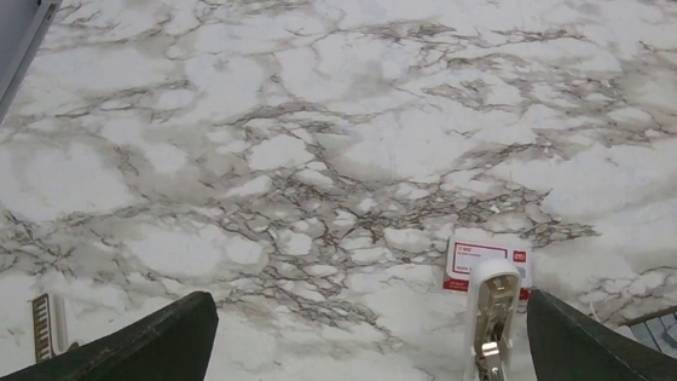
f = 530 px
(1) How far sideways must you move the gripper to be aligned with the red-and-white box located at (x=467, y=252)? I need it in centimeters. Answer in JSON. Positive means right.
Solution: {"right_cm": 6.6}
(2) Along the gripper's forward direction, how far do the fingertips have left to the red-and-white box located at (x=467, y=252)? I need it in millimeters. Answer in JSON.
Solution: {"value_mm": 180}
